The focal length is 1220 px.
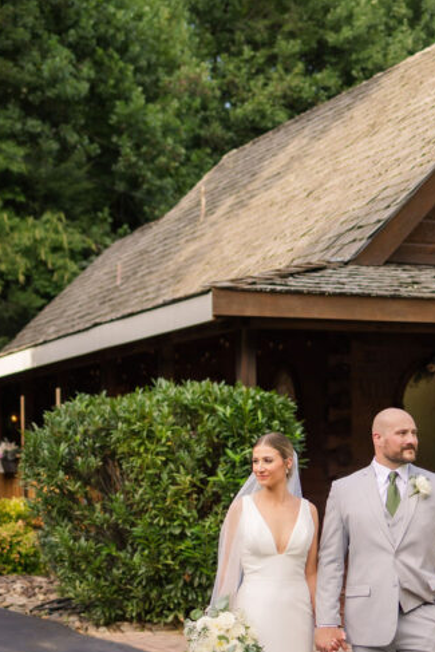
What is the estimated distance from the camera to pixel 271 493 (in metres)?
5.78

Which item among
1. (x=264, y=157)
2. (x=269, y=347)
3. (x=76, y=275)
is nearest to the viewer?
(x=269, y=347)

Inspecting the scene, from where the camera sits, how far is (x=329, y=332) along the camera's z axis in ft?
45.3

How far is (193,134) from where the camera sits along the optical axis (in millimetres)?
35099

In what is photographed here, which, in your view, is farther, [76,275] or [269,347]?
[76,275]

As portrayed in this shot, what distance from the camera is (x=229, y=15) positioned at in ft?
130

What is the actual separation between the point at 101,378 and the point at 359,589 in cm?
1373

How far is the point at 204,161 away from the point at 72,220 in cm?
480

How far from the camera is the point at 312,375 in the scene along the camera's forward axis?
1456 cm

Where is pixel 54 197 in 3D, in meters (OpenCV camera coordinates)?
(-4.22, -3.34, 32.08)

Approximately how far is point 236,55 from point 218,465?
2986 centimetres

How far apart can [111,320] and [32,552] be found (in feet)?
12.5

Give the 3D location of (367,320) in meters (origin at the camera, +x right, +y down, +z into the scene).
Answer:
(1.33, -0.05, 10.82)

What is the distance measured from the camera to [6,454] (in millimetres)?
18246

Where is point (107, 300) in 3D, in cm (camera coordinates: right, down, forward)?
(-191, -45, 2158)

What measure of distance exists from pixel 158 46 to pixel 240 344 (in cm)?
2468

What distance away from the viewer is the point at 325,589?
5.46 metres

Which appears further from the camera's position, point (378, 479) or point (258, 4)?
point (258, 4)

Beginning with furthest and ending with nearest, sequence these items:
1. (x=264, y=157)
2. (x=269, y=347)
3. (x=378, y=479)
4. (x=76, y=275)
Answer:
1. (x=76, y=275)
2. (x=264, y=157)
3. (x=269, y=347)
4. (x=378, y=479)

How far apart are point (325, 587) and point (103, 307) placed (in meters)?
15.9

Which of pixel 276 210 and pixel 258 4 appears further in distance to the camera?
pixel 258 4

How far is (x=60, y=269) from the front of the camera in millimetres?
29853

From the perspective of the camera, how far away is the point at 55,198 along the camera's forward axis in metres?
32.0
